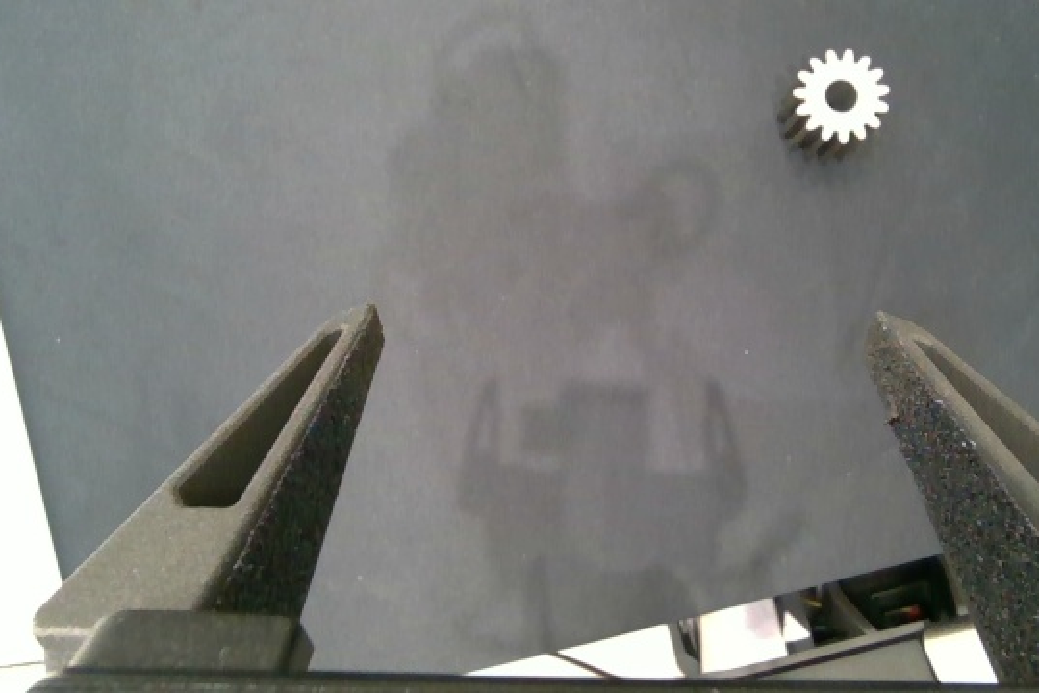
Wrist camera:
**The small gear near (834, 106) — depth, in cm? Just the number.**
29.3

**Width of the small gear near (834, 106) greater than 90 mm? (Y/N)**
N

